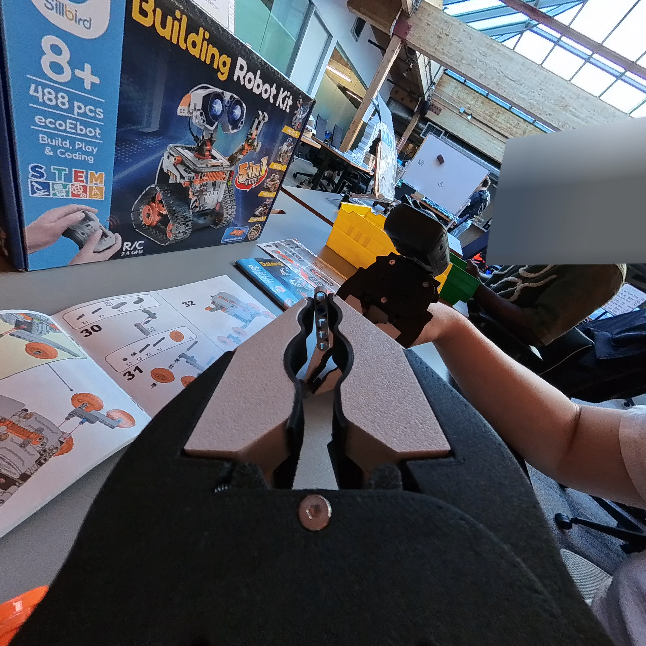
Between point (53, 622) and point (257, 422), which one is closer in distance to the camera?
point (53, 622)

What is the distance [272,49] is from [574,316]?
5.904 metres

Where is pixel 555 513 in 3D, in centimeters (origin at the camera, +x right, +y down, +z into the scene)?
(125.0, 102.5, 145.8)

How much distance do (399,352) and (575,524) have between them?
2.176m

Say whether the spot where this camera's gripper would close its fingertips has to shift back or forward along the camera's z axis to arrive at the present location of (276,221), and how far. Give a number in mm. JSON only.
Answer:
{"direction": "forward", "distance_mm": 460}

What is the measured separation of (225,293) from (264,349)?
10.14 inches

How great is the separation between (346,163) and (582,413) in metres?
4.571

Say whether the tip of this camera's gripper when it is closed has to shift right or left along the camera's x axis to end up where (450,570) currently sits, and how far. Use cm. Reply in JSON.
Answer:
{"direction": "right", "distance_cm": 2.1}

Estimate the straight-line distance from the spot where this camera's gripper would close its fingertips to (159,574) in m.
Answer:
0.125

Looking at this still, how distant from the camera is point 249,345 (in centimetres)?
9.8

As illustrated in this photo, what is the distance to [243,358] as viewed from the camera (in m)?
0.092

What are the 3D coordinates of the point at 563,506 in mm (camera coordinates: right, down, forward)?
(1365, 1040, 1539)

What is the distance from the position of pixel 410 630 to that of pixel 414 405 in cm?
4.4

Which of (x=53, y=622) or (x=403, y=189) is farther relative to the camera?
(x=403, y=189)

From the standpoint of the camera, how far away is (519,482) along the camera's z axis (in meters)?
0.058

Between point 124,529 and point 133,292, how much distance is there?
0.873 ft

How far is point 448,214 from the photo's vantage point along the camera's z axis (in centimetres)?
358.0

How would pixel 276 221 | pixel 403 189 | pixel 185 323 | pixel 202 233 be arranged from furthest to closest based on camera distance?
pixel 403 189, pixel 276 221, pixel 202 233, pixel 185 323

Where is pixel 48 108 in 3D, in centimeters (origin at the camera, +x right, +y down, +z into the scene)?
(-17.6, -13.8, 17.4)

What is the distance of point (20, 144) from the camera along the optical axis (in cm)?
17.4

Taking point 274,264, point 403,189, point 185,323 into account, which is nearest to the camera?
point 185,323

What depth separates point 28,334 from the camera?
0.574 feet

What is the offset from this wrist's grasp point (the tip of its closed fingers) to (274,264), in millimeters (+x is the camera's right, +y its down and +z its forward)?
(-79, -81, 289)

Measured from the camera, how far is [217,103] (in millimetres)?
261

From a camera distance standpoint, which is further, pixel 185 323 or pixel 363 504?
pixel 185 323

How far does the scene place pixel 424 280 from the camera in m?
0.264

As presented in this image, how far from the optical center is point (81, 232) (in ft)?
0.782
